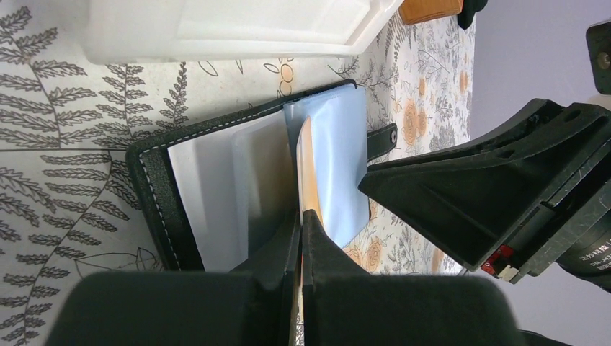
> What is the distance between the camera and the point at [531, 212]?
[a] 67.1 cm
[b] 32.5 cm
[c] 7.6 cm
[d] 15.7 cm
[d] 15.7 cm
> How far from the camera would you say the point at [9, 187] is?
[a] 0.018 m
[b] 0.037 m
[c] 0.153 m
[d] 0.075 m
[d] 0.075 m
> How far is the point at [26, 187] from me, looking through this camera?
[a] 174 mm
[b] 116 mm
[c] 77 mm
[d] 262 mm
[c] 77 mm
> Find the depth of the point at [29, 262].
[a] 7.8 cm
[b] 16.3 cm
[a] 7.8 cm
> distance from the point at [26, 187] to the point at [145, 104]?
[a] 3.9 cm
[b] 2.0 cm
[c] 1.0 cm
[a] 3.9 cm
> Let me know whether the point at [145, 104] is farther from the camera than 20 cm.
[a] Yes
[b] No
[b] No
